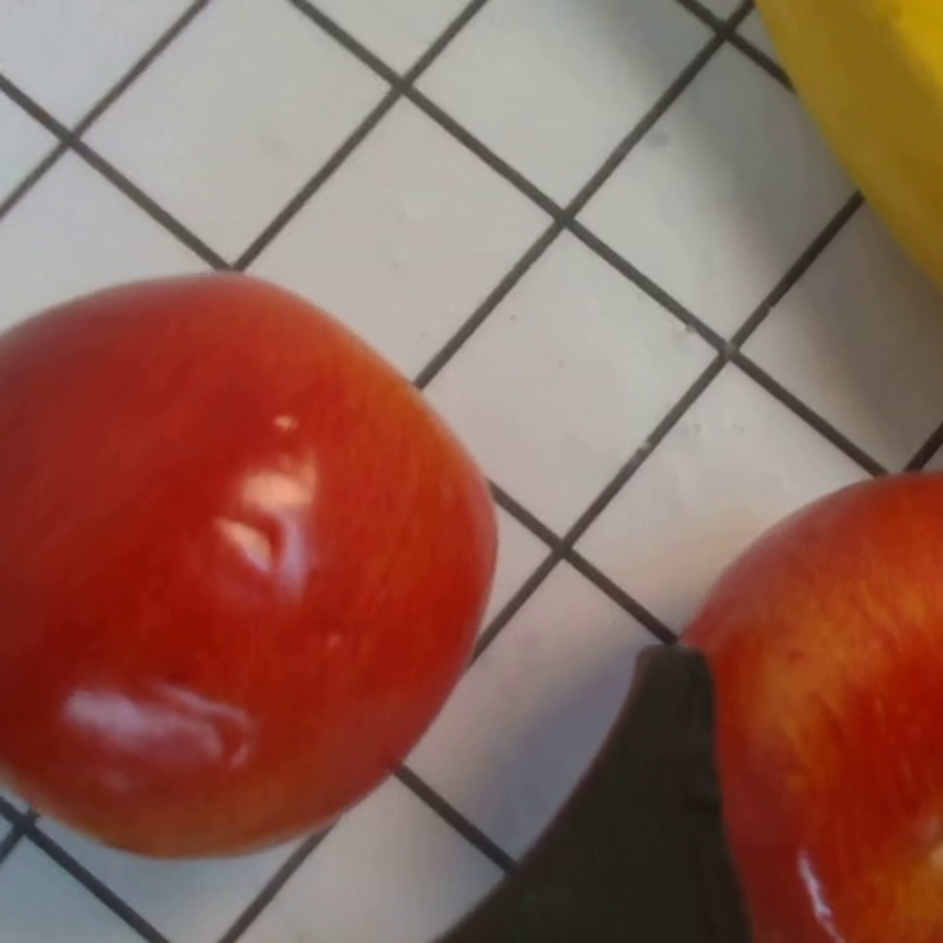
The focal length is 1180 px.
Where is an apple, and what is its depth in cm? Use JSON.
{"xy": [250, 539], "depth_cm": 14.0}
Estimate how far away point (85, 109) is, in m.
0.230
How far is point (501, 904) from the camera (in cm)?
7.3
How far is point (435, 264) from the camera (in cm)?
22.3
